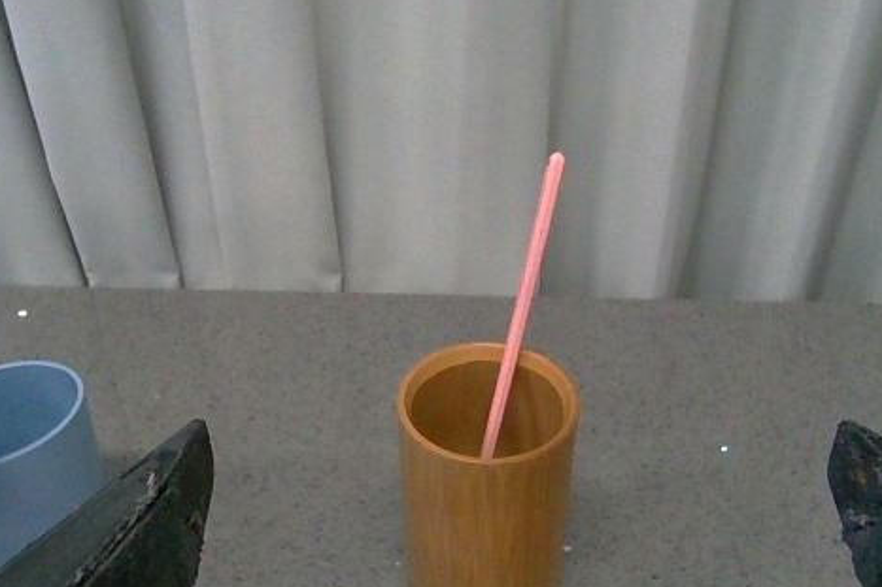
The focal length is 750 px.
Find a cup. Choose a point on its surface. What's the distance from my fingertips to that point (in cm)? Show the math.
Where the fingertips would meet: at (503, 440), depth ≈ 10.0 cm
Cup: at (484, 518), depth ≈ 32.2 cm
Forward = object depth − fingertip depth = 32.2 − 10.0 = 22.2 cm
Right of the fingertips ≈ 0.9 cm
Down from the fingertips ≈ 8.3 cm
Total distance = √(forward² + right² + down²) = √(22.2² + 0.9² + 8.3²) = 23.7 cm
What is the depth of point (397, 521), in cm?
43.7
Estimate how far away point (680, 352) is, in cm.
57.7
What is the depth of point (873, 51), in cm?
55.8
